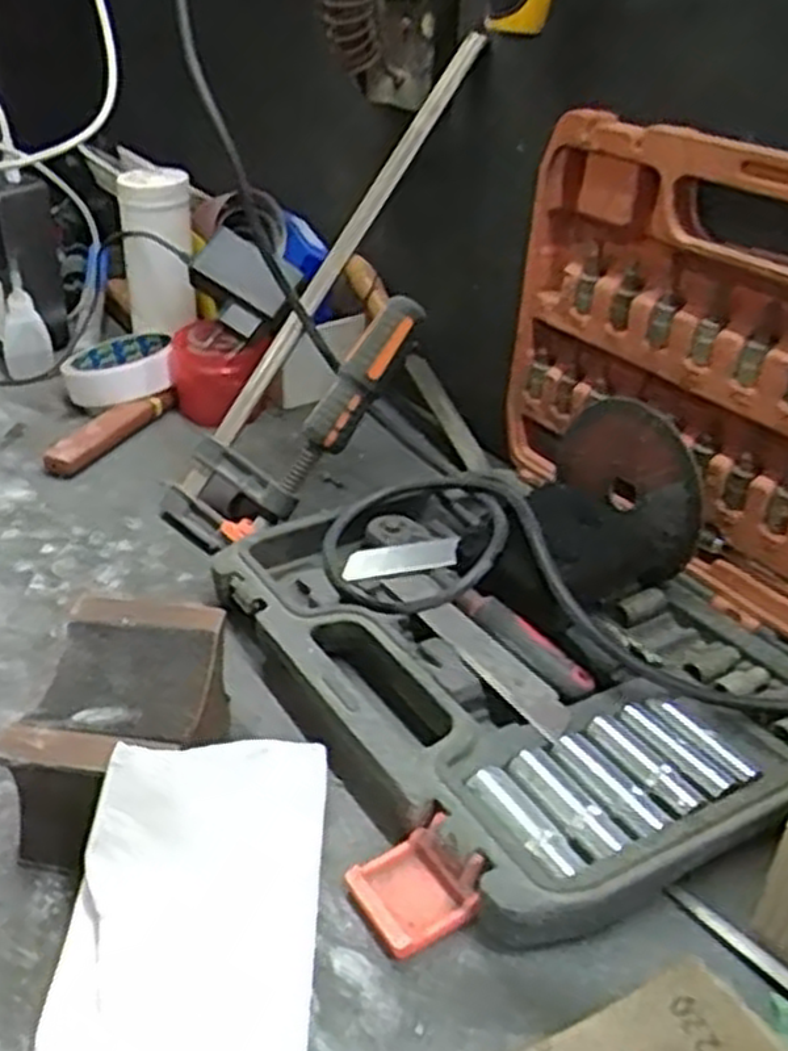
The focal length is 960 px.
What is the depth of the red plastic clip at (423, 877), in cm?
33.9
